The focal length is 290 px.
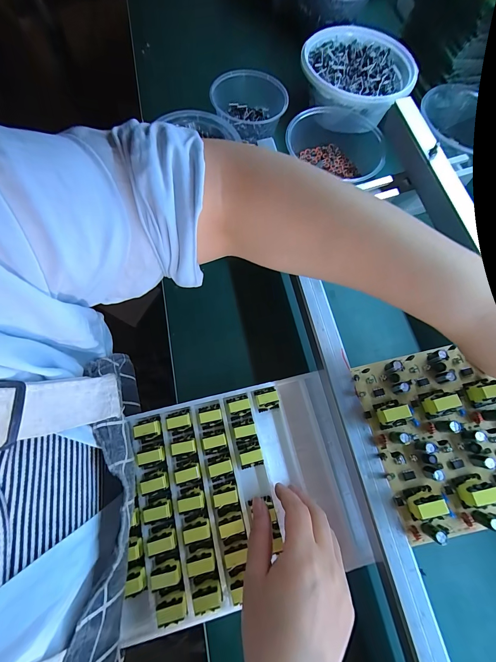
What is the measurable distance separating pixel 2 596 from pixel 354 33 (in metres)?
0.798

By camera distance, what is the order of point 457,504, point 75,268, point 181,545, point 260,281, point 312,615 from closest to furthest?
point 75,268, point 312,615, point 457,504, point 181,545, point 260,281

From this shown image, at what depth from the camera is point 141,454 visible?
0.906 feet

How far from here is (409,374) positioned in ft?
0.911

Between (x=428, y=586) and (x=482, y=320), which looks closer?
(x=482, y=320)

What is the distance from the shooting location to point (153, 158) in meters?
0.160

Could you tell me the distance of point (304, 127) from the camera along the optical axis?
46.9 centimetres

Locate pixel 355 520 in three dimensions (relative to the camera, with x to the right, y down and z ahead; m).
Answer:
(0.107, 0.188, 0.286)

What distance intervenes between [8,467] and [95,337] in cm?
9.5

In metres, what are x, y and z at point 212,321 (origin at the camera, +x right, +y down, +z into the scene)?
(-0.049, -0.013, 0.399)

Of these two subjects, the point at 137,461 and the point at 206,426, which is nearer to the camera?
the point at 137,461

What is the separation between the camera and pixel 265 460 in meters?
0.300

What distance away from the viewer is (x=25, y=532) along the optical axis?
0.166m

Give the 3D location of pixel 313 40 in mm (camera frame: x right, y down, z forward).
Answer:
(111, -489, 483)

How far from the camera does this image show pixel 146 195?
15.9 centimetres

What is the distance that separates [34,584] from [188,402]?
0.562ft

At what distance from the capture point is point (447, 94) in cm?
47.5

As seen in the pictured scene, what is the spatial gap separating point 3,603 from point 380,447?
271 mm

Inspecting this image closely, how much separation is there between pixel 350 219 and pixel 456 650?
391mm

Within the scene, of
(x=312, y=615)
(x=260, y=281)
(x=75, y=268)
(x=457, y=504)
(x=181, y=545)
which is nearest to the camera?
(x=75, y=268)

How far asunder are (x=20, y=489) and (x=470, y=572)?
40.3 cm

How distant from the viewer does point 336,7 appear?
0.533 meters
